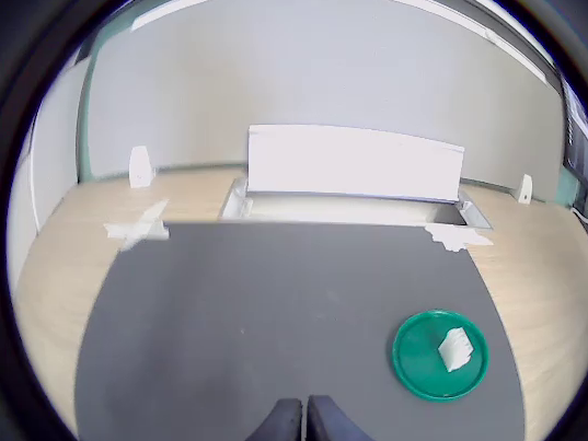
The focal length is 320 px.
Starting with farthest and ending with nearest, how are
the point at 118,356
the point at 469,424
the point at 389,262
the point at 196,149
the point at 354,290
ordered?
the point at 196,149 > the point at 389,262 > the point at 354,290 > the point at 118,356 > the point at 469,424

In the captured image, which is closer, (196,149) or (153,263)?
(153,263)

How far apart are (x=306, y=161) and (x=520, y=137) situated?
40.0 cm

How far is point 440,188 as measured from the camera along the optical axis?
42.4cm

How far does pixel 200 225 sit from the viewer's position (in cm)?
33.6

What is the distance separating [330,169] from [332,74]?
5.47 inches

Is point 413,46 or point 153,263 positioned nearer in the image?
point 153,263

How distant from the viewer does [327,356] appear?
0.659ft

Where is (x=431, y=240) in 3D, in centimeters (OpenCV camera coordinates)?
(15.4, 2.0, 32.2)

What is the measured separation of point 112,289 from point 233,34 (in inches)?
13.79

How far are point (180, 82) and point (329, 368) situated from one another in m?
0.401

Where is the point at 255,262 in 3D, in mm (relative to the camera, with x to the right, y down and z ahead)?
(-36, 38, 287)

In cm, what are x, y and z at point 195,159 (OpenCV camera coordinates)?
(-15.0, -9.5, 43.5)

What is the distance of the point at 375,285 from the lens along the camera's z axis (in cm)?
26.2

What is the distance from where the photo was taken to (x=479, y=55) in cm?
30.3

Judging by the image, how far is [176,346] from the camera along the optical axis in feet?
0.657

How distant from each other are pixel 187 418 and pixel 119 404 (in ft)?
0.212

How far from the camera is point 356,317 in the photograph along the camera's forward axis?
23.1cm

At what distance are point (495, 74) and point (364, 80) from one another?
24.7cm

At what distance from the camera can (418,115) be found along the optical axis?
38.6cm

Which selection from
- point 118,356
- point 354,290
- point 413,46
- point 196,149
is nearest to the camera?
point 118,356

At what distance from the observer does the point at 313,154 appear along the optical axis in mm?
413
